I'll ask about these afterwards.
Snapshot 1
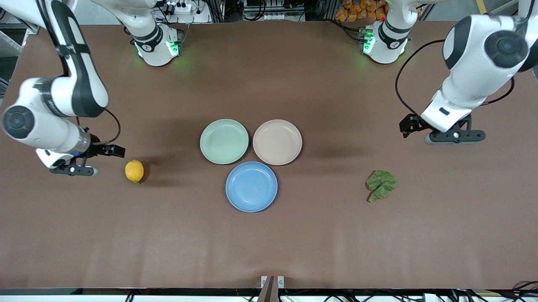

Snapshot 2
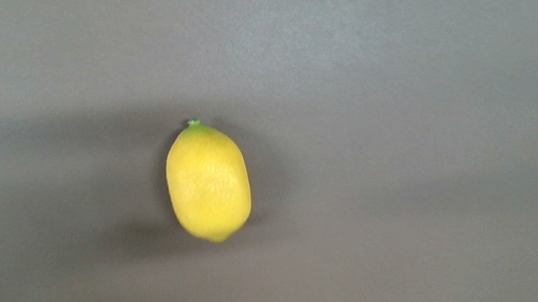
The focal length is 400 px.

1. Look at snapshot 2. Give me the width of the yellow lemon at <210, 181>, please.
2.3 inches
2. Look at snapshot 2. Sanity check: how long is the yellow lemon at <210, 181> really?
3.7 inches
